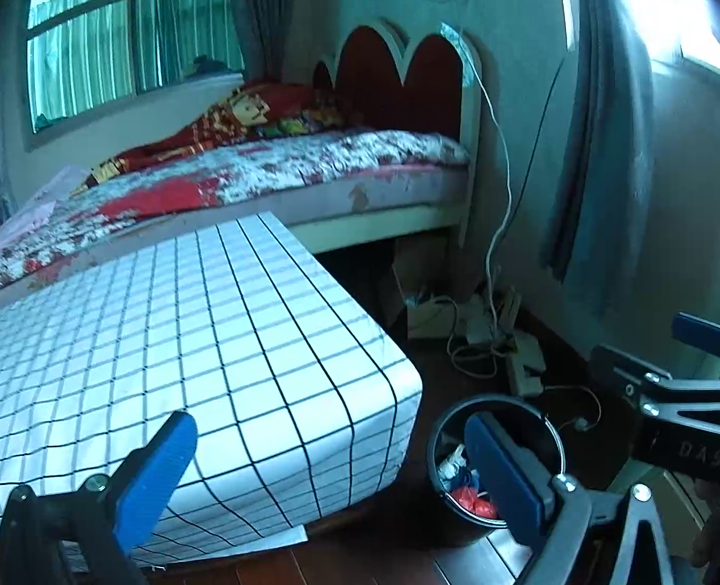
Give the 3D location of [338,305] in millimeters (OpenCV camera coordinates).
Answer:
(-26, 15, 375)

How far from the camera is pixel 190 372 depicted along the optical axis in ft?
0.94

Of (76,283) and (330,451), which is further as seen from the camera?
(76,283)

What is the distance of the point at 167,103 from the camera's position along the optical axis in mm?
1489

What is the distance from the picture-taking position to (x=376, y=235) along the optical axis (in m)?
0.95

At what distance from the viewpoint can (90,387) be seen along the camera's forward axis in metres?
0.26

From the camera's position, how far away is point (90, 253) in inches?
21.11

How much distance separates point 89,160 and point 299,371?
2.12 meters

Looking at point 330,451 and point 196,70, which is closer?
point 330,451

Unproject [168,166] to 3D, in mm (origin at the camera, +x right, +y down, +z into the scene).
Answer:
(-695, -495, 978)

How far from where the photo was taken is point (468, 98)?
34.45 inches

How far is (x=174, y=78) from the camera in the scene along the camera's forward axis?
153.9cm

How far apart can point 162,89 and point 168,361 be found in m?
2.07

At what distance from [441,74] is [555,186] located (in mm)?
553

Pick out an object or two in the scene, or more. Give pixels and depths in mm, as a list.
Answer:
- white checked cloth [154, 364]: 293 mm

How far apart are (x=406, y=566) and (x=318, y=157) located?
3.105ft

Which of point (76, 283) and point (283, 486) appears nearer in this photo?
point (283, 486)

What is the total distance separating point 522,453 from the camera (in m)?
0.08
